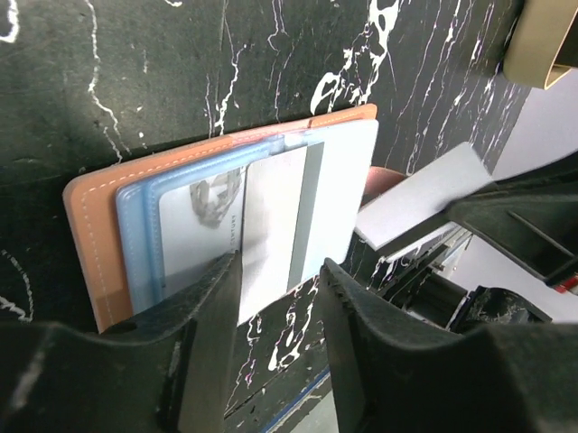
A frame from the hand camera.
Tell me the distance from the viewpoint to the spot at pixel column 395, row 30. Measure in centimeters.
approximately 18.2 cm
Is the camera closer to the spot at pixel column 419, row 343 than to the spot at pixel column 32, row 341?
nope
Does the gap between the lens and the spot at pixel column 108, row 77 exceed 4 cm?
yep
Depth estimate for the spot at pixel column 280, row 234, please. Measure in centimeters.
approximately 16.7 cm
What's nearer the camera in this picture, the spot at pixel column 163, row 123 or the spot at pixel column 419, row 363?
the spot at pixel column 419, row 363
